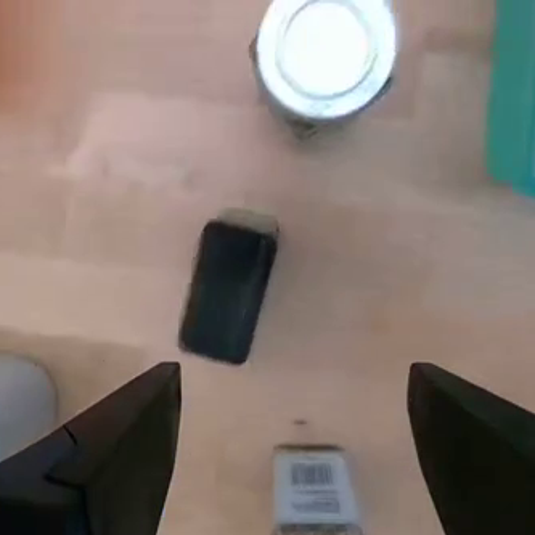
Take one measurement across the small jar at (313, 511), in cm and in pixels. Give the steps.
Actual span ~ 3.9 cm
Opposite edges: (275, 511), (357, 511)
Span in pixels = 357 - 275 = 82 px
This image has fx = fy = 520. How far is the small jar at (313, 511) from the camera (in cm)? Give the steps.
Distance from the camera = focal length * actual span / span in pixels = 520 * 3.9 / 82 = 24.7 cm
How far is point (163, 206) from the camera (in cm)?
28.6
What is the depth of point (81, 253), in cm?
29.5
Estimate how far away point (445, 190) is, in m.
0.275
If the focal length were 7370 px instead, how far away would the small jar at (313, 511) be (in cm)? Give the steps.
Distance from the camera = focal length * actual span / span in pixels = 7370 * 3.9 / 82 = 350.5 cm
